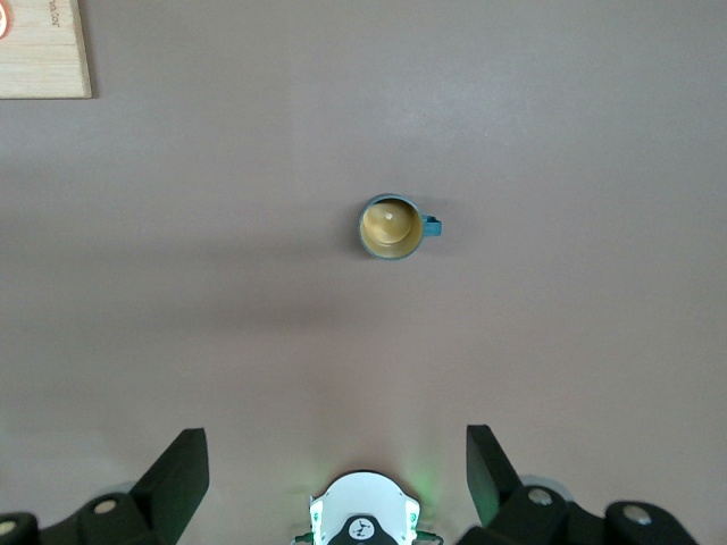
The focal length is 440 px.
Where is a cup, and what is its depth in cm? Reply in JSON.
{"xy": [392, 226], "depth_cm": 63.5}
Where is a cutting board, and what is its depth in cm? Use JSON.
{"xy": [43, 65], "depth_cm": 58.6}
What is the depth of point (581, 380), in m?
0.69
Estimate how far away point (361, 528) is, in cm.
65.0
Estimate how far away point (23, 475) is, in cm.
76.5
